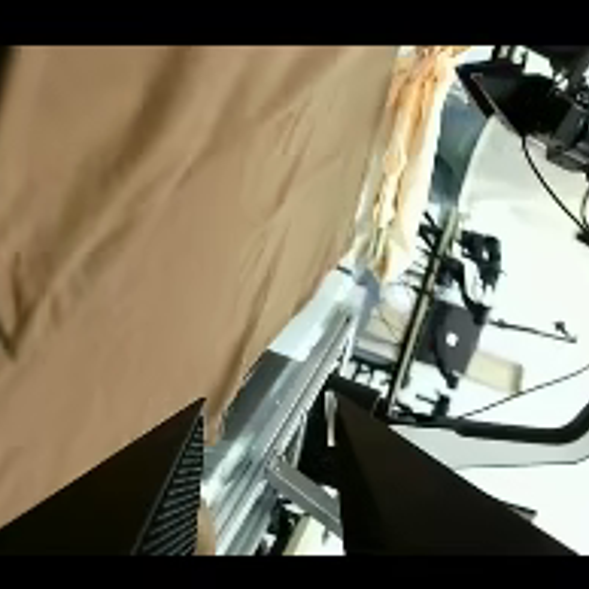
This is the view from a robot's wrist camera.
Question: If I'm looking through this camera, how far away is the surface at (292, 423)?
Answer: Relative to the camera, the surface at (292, 423) sits at a depth of 0.828 metres.

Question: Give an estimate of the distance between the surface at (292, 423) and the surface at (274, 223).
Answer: Between the surface at (292, 423) and the surface at (274, 223), the distance is 0.380 metres.

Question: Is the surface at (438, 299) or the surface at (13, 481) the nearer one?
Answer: Between the surface at (438, 299) and the surface at (13, 481), the lens is nearest to the surface at (13, 481).

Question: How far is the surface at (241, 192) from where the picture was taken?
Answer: The surface at (241, 192) has a depth from the camera of 0.413 metres.

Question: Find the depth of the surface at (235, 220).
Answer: The depth of the surface at (235, 220) is 0.419 metres.

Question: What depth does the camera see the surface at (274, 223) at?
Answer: From the viewpoint of this photo, the surface at (274, 223) is 0.503 metres away.

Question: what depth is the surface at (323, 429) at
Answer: The depth of the surface at (323, 429) is 0.897 metres.

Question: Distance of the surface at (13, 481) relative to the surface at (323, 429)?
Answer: The estimated distance from the surface at (13, 481) to the surface at (323, 429) is 0.644 metres.

